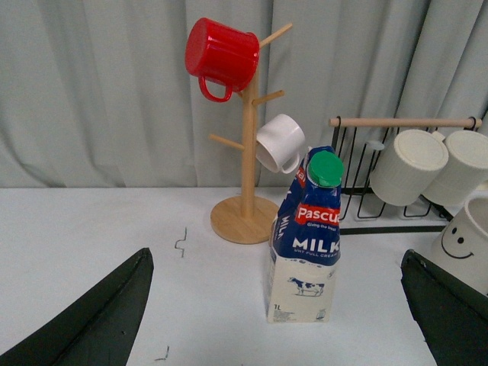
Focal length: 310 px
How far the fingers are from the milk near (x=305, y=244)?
Roughly 18.7 cm.
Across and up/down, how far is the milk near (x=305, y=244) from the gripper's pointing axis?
4.8 cm to the right, then 11.6 cm down.
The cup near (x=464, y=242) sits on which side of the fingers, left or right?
Right.
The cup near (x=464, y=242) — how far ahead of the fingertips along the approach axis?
Roughly 20.0 cm.
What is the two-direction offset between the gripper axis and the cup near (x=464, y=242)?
25.3 cm to the right, then 16.6 cm down.
